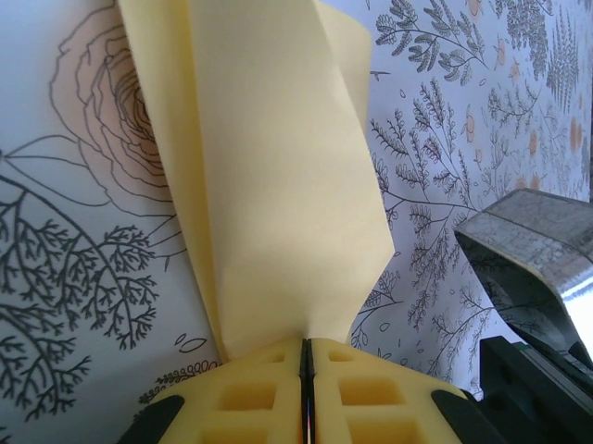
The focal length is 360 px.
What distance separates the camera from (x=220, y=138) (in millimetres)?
75

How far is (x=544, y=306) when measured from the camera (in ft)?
0.284

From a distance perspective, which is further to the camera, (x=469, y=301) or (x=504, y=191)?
(x=504, y=191)

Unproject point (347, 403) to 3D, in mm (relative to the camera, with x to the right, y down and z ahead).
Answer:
(9, 36, 71)

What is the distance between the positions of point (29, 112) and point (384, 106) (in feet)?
0.343

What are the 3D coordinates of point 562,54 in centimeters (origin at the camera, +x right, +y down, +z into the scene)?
(25.0, -16.0, 33.9)

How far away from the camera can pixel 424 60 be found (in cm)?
14.7

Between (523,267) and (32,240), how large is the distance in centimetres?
9.4

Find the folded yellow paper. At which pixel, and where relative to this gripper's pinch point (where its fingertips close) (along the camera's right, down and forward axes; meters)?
(278, 185), offset (-0.007, -0.043, -0.010)

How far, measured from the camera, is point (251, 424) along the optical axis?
0.188ft

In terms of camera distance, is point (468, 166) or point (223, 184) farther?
point (468, 166)

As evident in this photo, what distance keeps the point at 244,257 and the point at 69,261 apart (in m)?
0.034

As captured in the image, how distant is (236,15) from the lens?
0.245ft

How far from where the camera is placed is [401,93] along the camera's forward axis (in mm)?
135

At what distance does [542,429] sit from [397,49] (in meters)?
0.134

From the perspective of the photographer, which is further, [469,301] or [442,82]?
[469,301]

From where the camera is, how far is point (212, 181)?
0.250 feet

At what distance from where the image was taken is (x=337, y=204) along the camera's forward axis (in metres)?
0.095
